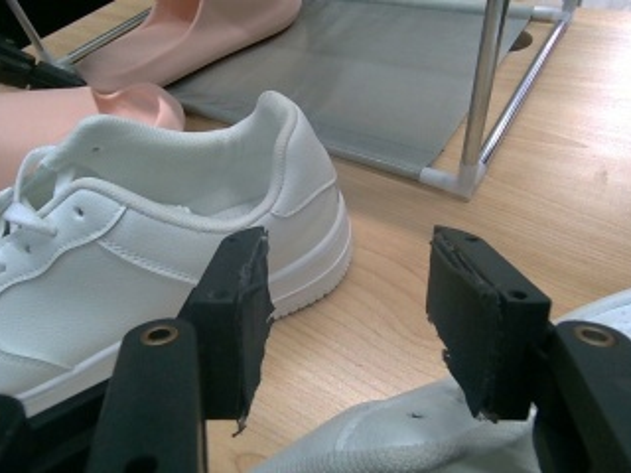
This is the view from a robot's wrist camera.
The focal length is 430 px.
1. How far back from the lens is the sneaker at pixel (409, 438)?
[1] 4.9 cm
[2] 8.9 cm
2
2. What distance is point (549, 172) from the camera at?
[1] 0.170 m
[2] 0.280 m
2
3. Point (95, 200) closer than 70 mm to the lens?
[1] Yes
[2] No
2
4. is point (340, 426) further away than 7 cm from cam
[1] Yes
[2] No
1
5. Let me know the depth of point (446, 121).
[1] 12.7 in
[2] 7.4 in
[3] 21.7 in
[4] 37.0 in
1
